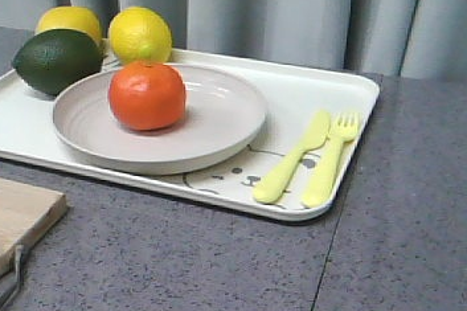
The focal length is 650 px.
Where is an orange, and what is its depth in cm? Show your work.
Location: (147, 94)
Edges: (109, 95), (185, 95)
Span in pixels = 185 − 109 = 76 px
Actual span ≈ 6.9 cm
Distance = focal length × actual span / span in pixels = 650 × 6.9 / 76 = 59.0 cm
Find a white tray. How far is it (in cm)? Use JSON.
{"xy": [3, 121], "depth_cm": 63.7}
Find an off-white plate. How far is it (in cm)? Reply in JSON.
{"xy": [226, 107], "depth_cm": 64.8}
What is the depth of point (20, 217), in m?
0.485
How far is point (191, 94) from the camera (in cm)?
67.3
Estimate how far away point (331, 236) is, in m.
0.485
